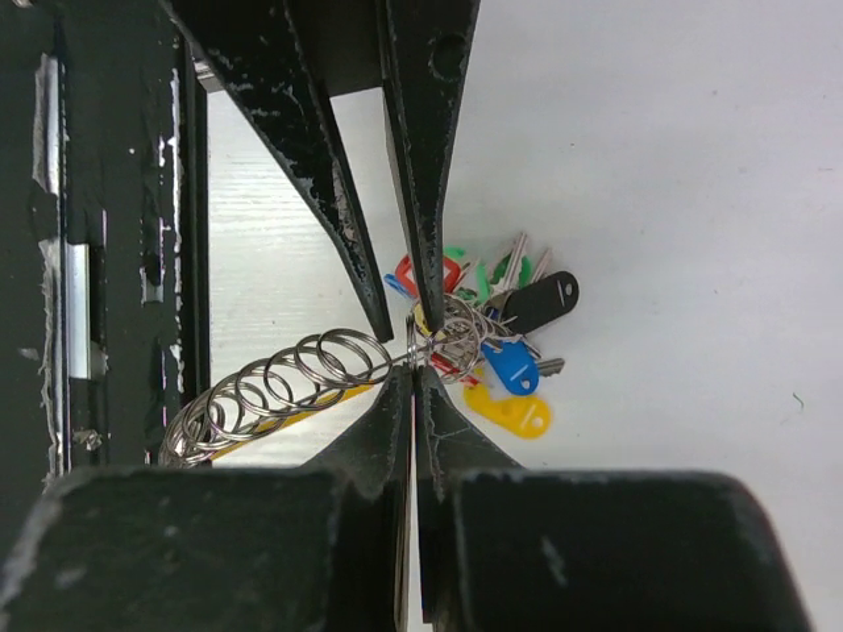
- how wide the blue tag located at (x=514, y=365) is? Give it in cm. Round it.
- Approximately 2 centimeters
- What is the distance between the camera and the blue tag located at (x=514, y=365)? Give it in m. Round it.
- Approximately 0.25 meters
